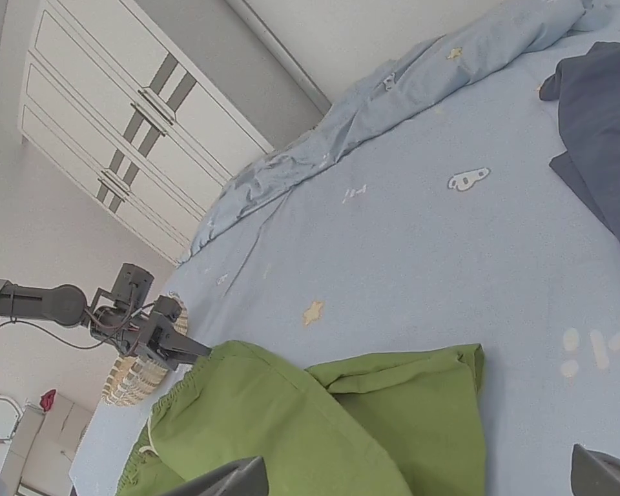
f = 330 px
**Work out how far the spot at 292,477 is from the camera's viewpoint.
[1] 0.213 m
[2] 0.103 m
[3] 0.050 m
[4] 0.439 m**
1

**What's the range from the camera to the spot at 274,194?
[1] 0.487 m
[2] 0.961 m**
2

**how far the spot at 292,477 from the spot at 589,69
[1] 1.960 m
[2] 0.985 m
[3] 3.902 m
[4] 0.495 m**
4

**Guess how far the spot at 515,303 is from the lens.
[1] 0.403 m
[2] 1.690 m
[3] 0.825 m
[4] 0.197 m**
4

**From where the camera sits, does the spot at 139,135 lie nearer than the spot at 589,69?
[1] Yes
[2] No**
2

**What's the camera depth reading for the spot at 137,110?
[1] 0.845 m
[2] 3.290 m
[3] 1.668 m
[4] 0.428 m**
3

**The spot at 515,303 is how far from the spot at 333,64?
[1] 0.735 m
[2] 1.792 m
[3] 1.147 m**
2

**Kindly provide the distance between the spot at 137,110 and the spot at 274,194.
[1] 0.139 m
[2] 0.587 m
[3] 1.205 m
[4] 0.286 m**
3

